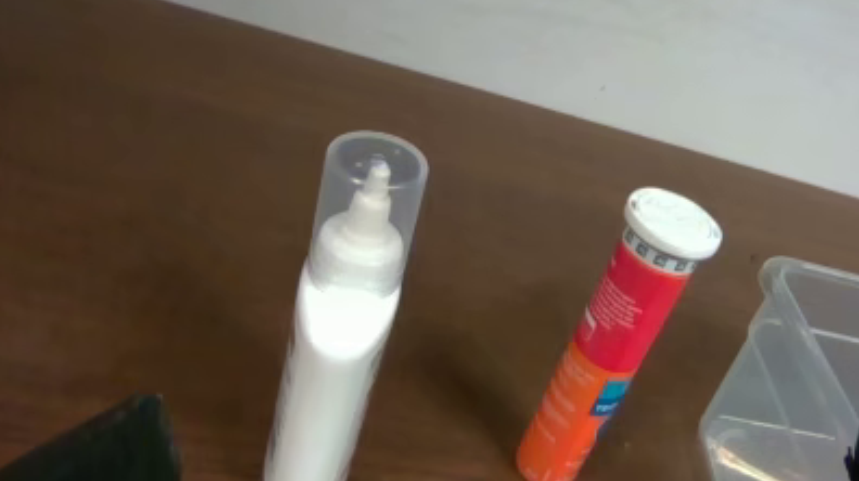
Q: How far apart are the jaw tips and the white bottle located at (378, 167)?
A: The fingertips are 119 mm from the white bottle.
